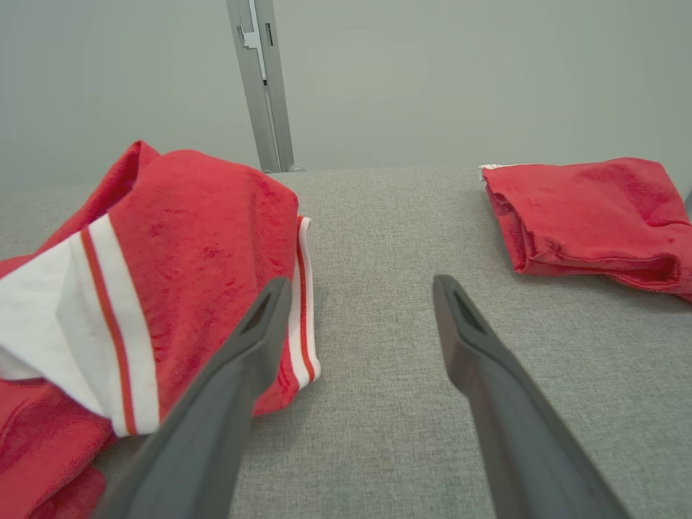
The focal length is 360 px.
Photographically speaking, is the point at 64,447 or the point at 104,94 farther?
the point at 104,94

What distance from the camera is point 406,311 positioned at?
22.3 centimetres

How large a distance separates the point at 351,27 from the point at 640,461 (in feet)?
2.002

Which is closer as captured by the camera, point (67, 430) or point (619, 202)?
point (67, 430)

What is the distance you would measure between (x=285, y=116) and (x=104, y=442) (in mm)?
581

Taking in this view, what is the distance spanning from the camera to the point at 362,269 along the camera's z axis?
10.00 inches

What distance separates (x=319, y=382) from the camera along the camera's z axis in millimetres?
188

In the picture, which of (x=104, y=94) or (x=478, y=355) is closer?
(x=478, y=355)

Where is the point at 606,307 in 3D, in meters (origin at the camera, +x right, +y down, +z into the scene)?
(0.167, 0.031, 0.223)

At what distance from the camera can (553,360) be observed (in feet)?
0.639

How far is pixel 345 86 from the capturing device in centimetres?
60.2

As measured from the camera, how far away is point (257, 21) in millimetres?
535

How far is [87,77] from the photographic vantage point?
567 mm

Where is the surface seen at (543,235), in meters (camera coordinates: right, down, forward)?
(0.123, -0.015, 0.221)

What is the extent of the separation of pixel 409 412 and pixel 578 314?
0.129 m

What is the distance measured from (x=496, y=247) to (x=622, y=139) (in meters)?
0.645

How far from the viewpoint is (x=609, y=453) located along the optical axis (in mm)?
158

